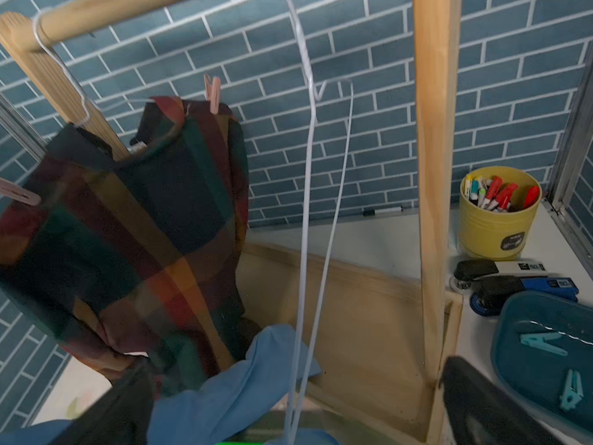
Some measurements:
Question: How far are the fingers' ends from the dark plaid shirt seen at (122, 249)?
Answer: Approx. 42 centimetres.

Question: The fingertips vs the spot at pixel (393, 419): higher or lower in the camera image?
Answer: Higher.

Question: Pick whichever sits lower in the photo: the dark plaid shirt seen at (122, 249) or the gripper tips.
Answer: The gripper tips.

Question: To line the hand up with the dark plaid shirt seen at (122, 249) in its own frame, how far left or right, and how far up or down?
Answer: Left 25 centimetres, then down 16 centimetres.

